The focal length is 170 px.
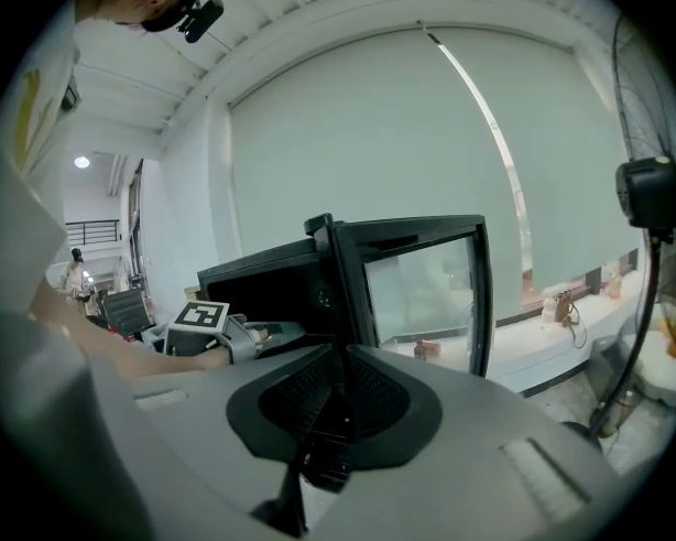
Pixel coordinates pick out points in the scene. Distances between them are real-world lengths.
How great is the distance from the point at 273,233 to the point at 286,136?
0.638 meters

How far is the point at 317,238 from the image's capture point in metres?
0.158

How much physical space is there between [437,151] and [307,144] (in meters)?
0.717

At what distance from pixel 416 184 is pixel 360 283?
796 mm

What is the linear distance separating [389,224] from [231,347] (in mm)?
210

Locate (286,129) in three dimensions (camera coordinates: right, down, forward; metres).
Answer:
(-0.336, -0.904, 0.853)

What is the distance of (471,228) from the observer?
0.882 ft

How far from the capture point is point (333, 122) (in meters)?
0.761

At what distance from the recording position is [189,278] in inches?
43.98

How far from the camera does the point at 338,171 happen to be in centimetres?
81.3

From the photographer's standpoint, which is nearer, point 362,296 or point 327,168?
point 362,296

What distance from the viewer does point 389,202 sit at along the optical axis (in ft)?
2.511

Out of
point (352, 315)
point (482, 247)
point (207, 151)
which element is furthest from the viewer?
point (207, 151)

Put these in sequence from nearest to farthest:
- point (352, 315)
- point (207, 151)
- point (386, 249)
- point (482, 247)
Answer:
1. point (352, 315)
2. point (386, 249)
3. point (482, 247)
4. point (207, 151)

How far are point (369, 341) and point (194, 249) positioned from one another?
143.9cm

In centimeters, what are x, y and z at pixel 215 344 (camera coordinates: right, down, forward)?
(-13.9, 8.4, 15.6)

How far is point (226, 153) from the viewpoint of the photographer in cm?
98.3

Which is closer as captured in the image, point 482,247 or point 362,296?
point 362,296

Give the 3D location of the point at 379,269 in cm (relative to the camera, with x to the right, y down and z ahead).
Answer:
(4.5, -0.1, 17.7)

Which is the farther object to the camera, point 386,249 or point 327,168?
point 327,168

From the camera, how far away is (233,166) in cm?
102.9

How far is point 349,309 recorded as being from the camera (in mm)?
138

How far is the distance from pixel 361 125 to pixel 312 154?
0.324 metres
